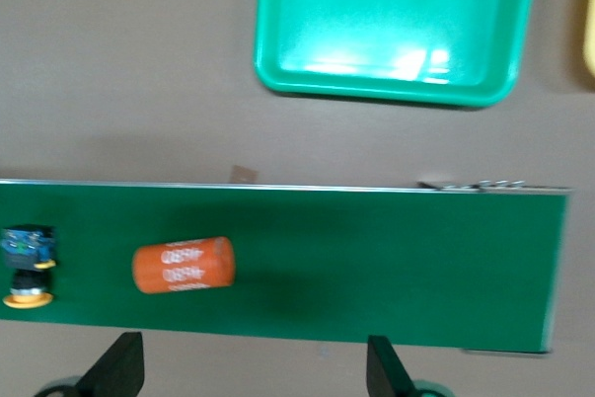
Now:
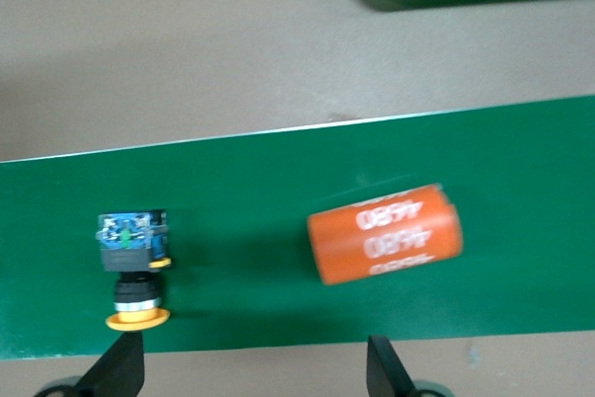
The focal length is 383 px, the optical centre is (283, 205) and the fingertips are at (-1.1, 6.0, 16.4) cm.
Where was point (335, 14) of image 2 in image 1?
[238, 91]
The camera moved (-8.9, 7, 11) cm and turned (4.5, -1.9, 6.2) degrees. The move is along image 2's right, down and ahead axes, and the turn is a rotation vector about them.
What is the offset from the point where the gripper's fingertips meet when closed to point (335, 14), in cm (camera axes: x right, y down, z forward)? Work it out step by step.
In image 1: (238, 91)
Lens distortion: small
Corrected for the turn = (238, 91) rotated by (-4.5, 1.9, -6.2) degrees = (241, 128)
Disparity in y = 128 − 14 = 114 px
Pixels from centre = 128 − 205 = -77 px
Depth = (focal length × move down − pixels from centre × move ahead) ÷ disparity = (383 × 7 − (-77) × 11) ÷ 114 = (2681 − (-847)) ÷ 114 = 3528 ÷ 114 = 30.9 cm
Right of the camera ≈ 4.3 cm
Down from the camera ≈ -15.5 cm
From the fingertips = (right, down, depth) − fingertips = (4.3, -15.5, 30.9) − (-1.1, 6.0, 16.4) = (5.4, -21.5, 14.5) cm
Would closing now pinch that exact spot? no
